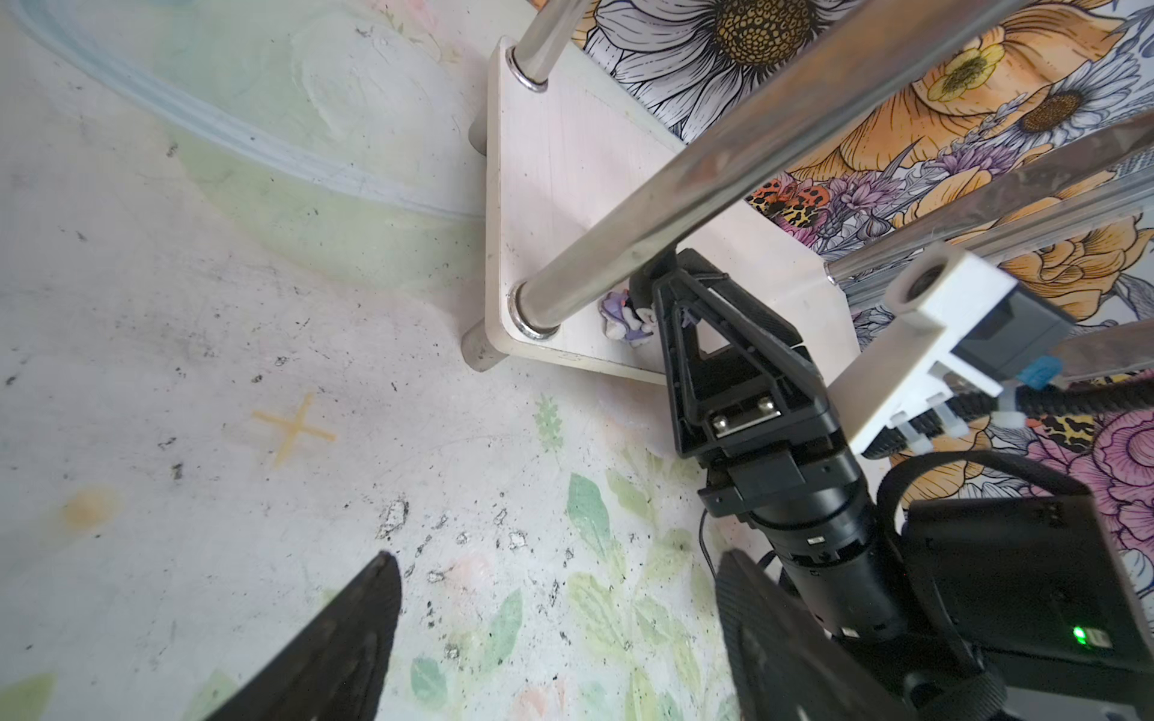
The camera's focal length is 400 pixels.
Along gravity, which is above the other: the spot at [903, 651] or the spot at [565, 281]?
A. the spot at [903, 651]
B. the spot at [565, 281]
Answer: A.
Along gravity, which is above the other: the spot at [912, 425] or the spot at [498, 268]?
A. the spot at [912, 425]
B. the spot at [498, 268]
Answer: A.
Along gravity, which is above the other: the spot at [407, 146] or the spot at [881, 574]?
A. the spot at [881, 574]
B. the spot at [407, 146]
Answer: A.
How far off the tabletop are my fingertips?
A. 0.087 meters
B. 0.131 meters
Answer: B.
